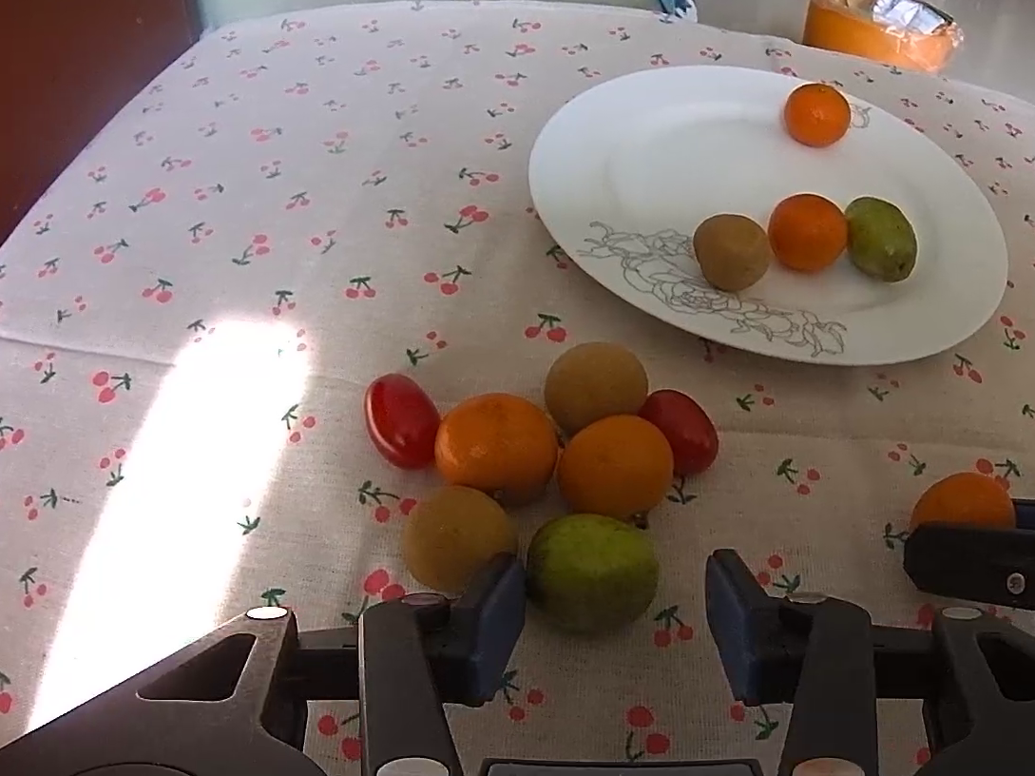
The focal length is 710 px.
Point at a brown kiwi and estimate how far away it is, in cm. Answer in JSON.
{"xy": [732, 254], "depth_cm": 23.6}
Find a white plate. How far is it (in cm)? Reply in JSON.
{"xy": [622, 168], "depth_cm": 29.2}
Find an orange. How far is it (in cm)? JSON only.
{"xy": [962, 501], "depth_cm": 17.7}
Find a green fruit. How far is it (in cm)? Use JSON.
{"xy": [884, 237], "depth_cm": 25.0}
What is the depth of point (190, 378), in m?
0.21
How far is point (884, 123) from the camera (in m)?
0.33
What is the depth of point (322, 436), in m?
0.20
